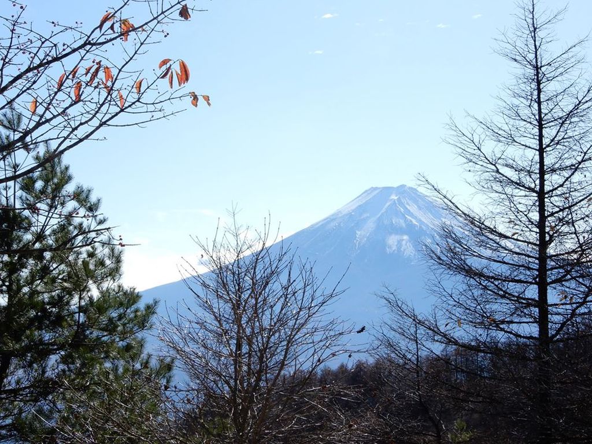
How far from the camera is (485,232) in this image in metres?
8.95

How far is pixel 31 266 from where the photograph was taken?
26.1ft

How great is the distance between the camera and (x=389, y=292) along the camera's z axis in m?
10.5

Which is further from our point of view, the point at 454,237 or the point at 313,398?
the point at 454,237

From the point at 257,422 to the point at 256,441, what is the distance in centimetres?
18

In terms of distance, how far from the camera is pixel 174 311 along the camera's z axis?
23.5 ft

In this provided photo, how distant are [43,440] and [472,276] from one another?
19.7 feet

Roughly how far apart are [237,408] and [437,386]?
4.43 m

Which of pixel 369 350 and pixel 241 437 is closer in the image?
pixel 241 437

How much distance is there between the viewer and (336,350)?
5996 millimetres

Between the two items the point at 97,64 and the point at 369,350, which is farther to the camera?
the point at 369,350

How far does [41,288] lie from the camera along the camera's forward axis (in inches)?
312

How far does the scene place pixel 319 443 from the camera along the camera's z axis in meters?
5.61

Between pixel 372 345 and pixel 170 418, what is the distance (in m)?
4.46

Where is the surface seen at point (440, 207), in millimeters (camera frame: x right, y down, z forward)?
(2283, -233, 9492)

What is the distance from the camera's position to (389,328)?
34.2 ft

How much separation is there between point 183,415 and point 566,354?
16.0ft

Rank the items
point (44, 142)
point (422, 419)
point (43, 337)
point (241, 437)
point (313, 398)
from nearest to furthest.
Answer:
point (44, 142) → point (241, 437) → point (313, 398) → point (43, 337) → point (422, 419)

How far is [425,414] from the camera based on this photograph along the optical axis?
11.8 meters

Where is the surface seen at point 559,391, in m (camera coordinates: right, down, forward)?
(3.40, 2.18, 7.72)

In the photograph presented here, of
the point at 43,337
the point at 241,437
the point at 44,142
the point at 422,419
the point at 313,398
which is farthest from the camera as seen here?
the point at 422,419

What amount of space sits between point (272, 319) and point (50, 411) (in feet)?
11.2

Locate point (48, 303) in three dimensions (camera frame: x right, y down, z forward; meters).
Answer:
(-3.28, 1.07, 7.93)
